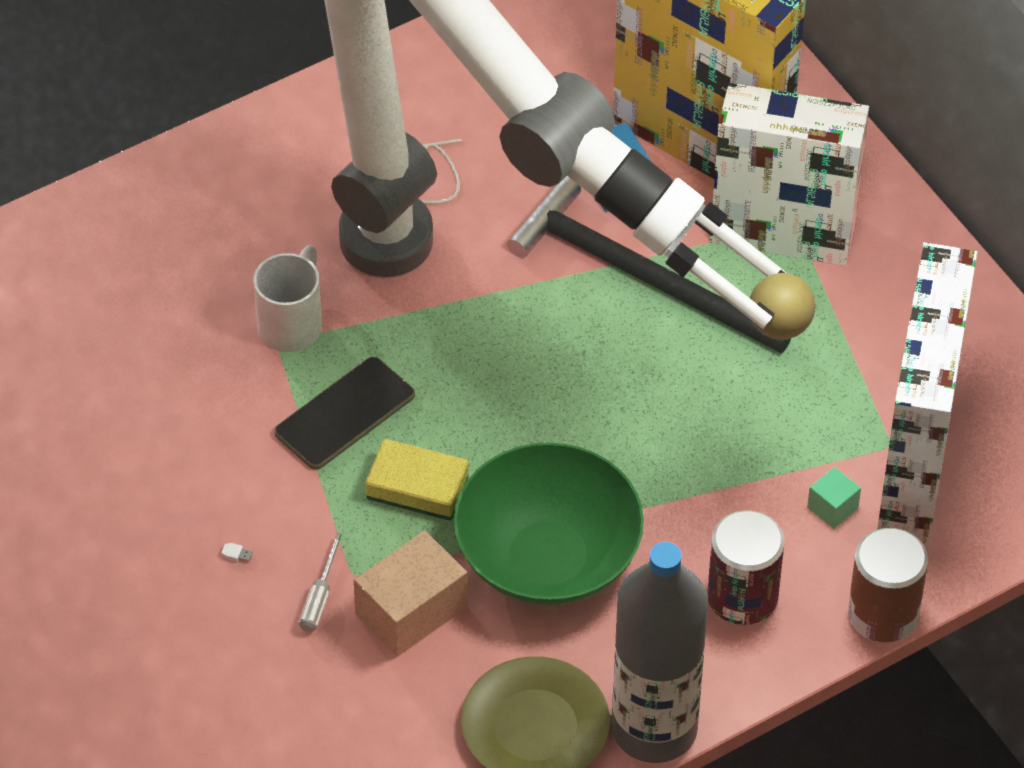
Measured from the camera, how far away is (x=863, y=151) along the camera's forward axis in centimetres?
421.3

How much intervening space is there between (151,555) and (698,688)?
2.017 feet

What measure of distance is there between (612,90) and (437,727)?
0.87m

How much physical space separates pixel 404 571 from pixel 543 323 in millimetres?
403

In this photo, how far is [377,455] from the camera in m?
4.09

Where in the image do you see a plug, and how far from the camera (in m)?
[236,553], 4.048 m

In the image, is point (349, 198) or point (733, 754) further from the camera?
point (733, 754)

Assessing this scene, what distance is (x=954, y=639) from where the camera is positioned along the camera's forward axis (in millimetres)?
4877

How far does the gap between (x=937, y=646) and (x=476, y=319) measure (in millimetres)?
992

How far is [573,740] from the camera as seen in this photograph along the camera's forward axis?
3918 mm

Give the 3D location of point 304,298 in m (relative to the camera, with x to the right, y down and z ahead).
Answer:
(-0.223, -0.092, 4.151)

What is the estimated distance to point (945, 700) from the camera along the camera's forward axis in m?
4.92

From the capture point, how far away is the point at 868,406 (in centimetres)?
417.3

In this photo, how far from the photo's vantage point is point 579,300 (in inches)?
167.61

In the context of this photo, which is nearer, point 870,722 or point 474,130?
point 474,130

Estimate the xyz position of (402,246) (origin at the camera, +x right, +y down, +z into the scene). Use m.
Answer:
(-0.120, -0.151, 4.257)

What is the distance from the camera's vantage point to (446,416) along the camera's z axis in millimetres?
4163

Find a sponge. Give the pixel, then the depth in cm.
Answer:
[416, 479], 407.6 cm

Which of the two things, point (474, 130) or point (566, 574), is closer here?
point (566, 574)
